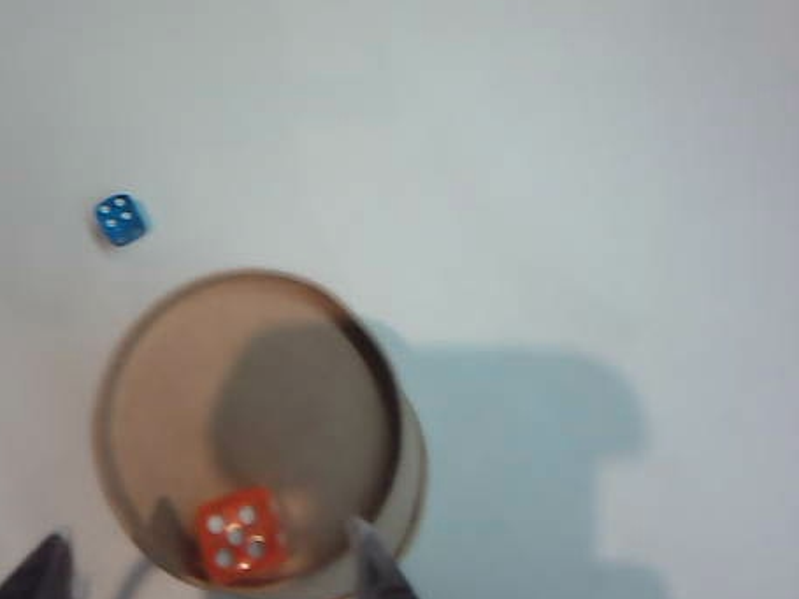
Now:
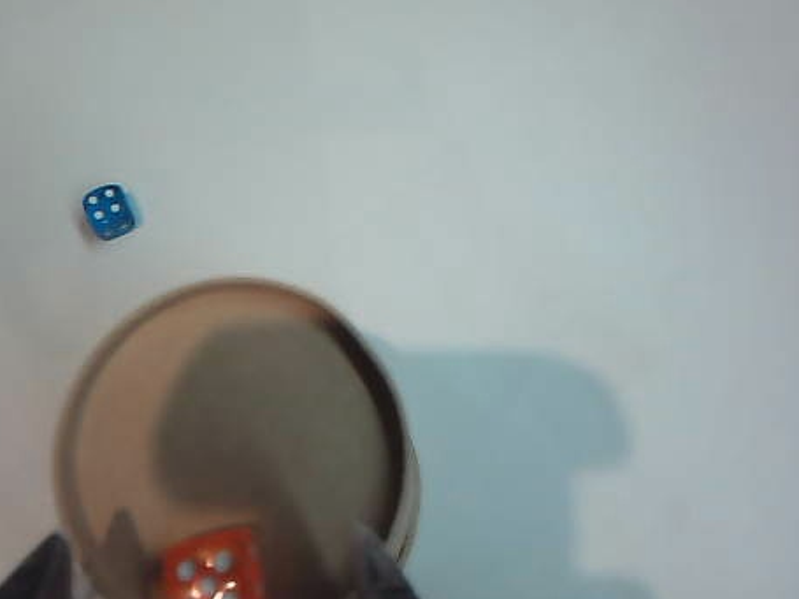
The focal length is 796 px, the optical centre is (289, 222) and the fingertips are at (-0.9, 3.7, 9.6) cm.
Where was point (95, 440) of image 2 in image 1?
[126, 415]
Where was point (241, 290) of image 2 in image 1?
[249, 281]
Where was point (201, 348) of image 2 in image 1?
[214, 332]
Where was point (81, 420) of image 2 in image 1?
[114, 403]
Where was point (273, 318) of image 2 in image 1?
[279, 305]
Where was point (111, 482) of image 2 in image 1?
[144, 453]
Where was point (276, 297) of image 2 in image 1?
[279, 285]
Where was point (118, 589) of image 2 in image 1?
[157, 548]
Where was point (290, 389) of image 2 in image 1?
[295, 364]
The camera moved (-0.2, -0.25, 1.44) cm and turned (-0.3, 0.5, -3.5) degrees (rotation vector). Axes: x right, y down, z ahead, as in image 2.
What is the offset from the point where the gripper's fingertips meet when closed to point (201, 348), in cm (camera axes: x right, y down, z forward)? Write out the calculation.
In image 1: (214, 332)
Lens distortion: small
Without the rotation = (214, 332) rotated by (0.3, -0.5, 3.5) degrees = (201, 323)
Disparity in y = 323 - 348 = -25 px
Pixels from centre = 323 - 222 = 101 px
Depth = (focal length * move down - pixels from centre * move ahead) / disparity = (796 * (-0.25) - 101 * 1.44) / (-25) = (-199 - 145.44) / (-25) = -344.44 / (-25) = 13.8 cm
Right of the camera = (x - centre x) * depth / focal length = (201 - 289) * 13.8 / 796 = -1.5 cm
Down from the camera = (y - centre y) * depth / focal length = (348 - 222) * 13.8 / 796 = 2.2 cm
From the fingertips = (right, down, depth) - fingertips = (-1.5, 2.2, 13.8) - (-0.9, 3.7, 9.6) = (-0.6, -1.5, 4.2) cm
Between the fingers? no
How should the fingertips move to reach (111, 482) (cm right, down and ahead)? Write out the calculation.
In image 1: (144, 453)
Lens distortion: small
Without the rotation = (144, 453) rotated by (0.3, -0.5, 3.5) degrees = (123, 439)
Disparity in y = 439 - 482 = -43 px
Pixels from centre = 439 - 222 = 217 px
Depth = (focal length * move down - pixels from centre * move ahead) / disparity = (796 * (-0.25) - 217 * 1.44) / (-43) = (-199 - 312.48) / (-43) = -511.48 / (-43) = 11.9 cm
Right of the camera = (x - centre x) * depth / focal length = (111 - 289) * 11.9 / 796 = -2.7 cm
Down from the camera = (y - centre y) * depth / focal length = (482 - 222) * 11.9 / 796 = 3.9 cm
From the fingertips = (right, down, depth) - fingertips = (-2.7, 3.9, 11.9) - (-0.9, 3.7, 9.6) = (-1.8, 0.2, 2.3) cm
Between the fingers? no
